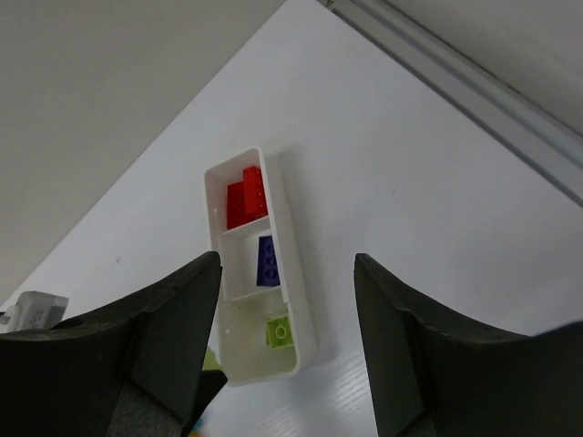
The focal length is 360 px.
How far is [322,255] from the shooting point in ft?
1.407

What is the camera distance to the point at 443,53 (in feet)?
1.424

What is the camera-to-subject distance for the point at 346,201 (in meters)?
0.433

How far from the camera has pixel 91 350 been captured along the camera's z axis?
60mm

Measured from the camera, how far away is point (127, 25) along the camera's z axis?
0.483 m

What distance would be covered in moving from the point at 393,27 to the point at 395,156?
19.1cm

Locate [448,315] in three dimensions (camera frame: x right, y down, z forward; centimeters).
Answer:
(3.5, 2.4, 8.4)

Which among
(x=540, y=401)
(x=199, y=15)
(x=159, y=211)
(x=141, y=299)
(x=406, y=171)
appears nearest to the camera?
(x=540, y=401)

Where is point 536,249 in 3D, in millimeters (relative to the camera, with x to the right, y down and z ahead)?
(223, 32, 332)

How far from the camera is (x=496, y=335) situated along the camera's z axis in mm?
68

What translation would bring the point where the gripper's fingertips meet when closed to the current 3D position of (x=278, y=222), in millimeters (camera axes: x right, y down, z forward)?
(-18, -12, 261)

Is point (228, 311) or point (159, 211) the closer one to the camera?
point (228, 311)

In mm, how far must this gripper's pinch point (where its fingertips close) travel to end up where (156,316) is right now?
70

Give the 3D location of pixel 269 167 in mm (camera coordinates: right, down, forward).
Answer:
(-38, -61, 444)

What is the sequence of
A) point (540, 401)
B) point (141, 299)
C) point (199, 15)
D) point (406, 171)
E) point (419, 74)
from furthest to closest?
point (199, 15) → point (419, 74) → point (406, 171) → point (141, 299) → point (540, 401)

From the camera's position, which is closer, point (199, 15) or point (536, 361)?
point (536, 361)

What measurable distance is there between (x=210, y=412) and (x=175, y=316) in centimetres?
41.7

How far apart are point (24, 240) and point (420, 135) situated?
0.706 meters

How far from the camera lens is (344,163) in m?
0.447

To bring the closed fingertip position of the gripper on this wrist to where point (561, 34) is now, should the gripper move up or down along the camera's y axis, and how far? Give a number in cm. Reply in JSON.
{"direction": "up", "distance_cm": 16.9}

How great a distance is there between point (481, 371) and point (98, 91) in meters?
0.614

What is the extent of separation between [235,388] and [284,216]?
0.221 metres

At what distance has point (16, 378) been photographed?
4.8cm

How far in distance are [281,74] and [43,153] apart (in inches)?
15.35

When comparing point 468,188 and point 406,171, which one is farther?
point 406,171

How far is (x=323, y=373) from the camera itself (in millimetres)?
393

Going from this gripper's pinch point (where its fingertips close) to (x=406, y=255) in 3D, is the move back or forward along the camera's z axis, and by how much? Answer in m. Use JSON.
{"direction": "forward", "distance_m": 0.235}
